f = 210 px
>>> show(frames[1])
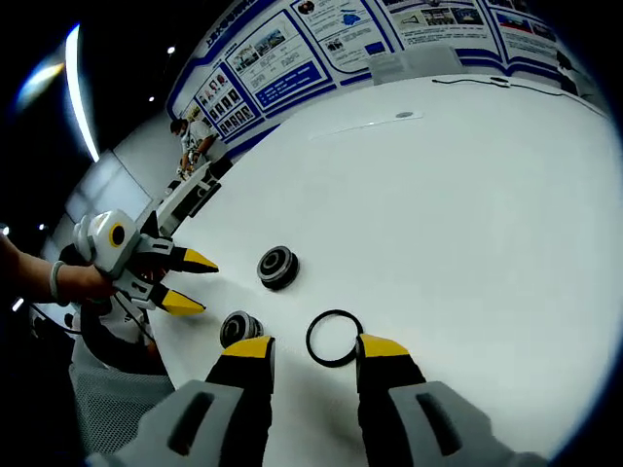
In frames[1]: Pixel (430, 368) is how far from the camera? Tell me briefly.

The depth of pixel (430, 368) is 0.09m.

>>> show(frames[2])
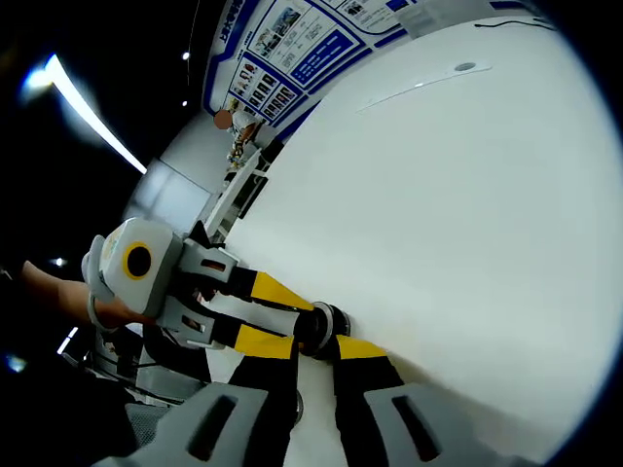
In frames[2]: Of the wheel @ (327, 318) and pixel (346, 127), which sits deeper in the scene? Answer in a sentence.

For the wheel @ (327, 318) versus pixel (346, 127), the deeper object is pixel (346, 127).

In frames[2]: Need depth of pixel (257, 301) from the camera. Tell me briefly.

The photo places pixel (257, 301) at a depth of 0.15m.

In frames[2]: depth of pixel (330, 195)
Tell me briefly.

The range from the camera to pixel (330, 195) is 0.26m.

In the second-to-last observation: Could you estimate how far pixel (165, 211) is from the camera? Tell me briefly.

The distance between the lens and pixel (165, 211) is 1.61m.

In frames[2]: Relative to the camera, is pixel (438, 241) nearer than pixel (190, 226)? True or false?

True

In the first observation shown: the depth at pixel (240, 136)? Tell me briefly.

The depth of pixel (240, 136) is 2.80m.

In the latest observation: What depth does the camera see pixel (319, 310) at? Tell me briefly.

By my estimate, pixel (319, 310) is 0.14m from the camera.

